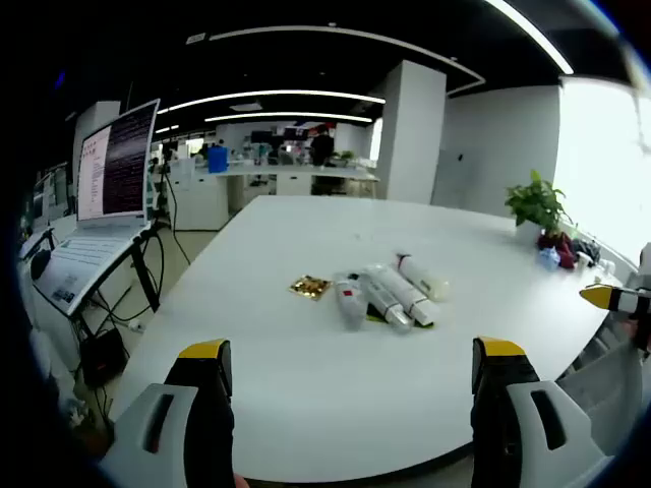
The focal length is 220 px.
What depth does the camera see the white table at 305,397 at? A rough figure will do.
Close to 8 in.
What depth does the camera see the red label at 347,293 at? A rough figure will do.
Close to 14 in.
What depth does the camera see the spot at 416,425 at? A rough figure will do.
Close to 7 in.
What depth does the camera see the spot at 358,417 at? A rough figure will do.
Close to 7 in.
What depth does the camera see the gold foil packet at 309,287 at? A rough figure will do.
Close to 16 in.
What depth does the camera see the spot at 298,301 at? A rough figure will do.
Close to 14 in.
